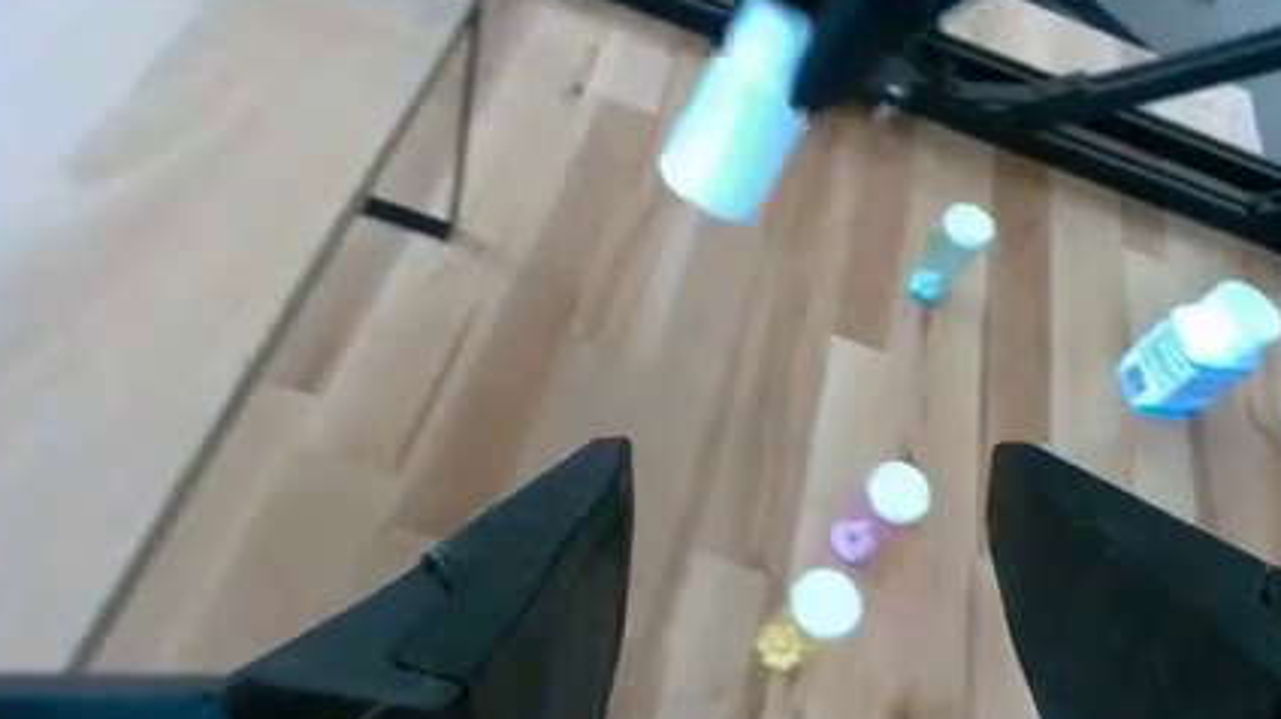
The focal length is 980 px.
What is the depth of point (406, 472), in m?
0.421
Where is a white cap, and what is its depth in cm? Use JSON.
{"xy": [826, 599], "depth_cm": 37.6}
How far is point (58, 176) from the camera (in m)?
0.287
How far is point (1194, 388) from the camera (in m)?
0.537
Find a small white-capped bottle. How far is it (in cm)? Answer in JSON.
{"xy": [1200, 351], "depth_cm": 51.8}
